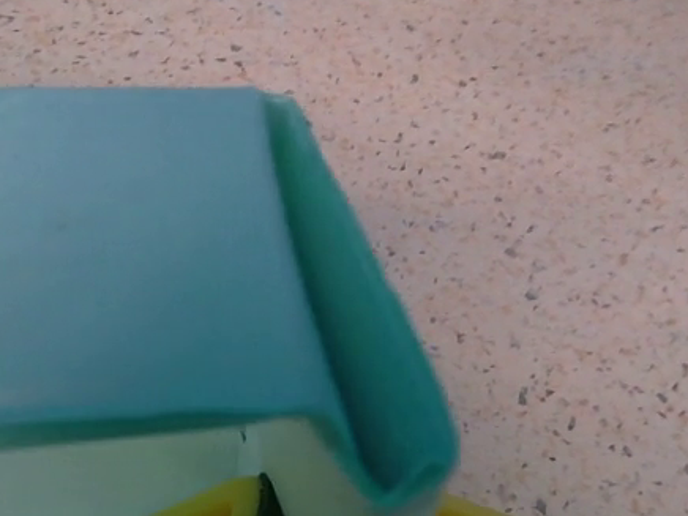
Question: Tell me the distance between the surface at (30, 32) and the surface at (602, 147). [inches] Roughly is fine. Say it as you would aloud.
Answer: Nine inches

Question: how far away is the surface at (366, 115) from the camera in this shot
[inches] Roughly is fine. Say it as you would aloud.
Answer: Nine inches

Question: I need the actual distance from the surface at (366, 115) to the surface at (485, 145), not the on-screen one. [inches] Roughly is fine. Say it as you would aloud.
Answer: Two inches

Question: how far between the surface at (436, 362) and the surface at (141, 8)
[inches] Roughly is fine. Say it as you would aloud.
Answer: Seven inches

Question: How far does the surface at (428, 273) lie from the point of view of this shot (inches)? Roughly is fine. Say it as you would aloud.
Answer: Eight inches

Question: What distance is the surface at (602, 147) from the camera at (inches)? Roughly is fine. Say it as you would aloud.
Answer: Ten inches

